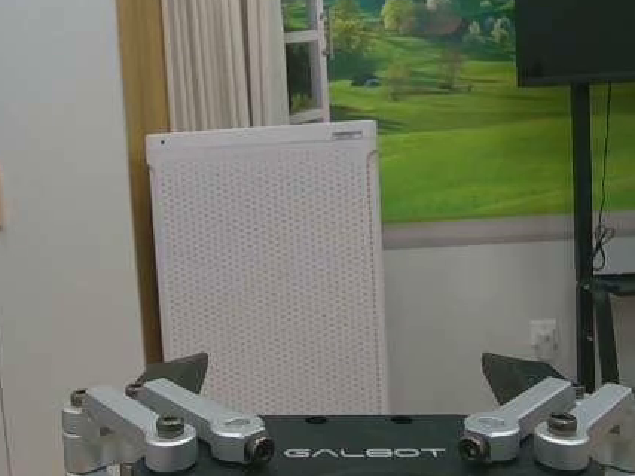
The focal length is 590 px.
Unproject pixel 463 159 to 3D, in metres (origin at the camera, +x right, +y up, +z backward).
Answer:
(0.461, 0.248, -1.861)

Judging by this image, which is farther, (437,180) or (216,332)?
(437,180)

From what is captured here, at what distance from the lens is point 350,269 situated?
1.40 m

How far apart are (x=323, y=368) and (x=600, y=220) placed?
1032 mm

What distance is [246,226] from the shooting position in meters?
1.41

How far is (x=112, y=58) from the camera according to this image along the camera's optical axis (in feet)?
4.68

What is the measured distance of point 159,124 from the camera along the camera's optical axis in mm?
1675

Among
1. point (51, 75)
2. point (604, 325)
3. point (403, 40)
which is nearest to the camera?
point (51, 75)

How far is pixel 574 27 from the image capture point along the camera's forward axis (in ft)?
5.06

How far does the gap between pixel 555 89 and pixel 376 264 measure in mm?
890

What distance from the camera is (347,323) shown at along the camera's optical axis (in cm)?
141.2

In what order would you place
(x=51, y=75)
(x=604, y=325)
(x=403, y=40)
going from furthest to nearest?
(x=403, y=40), (x=604, y=325), (x=51, y=75)

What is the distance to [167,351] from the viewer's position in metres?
1.47

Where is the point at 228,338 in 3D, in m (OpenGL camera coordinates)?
(-0.218, -0.246, -1.441)

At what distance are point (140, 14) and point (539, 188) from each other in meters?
1.29

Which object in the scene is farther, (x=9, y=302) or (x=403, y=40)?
(x=403, y=40)

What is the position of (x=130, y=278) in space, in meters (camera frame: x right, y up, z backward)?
(-0.470, -0.103, -1.474)

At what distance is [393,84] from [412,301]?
27.59 inches

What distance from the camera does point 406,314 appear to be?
1929 millimetres

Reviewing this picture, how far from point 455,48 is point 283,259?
3.037 ft

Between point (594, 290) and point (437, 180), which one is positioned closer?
point (594, 290)

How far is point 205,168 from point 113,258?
0.33 meters

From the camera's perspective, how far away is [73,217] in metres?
1.47
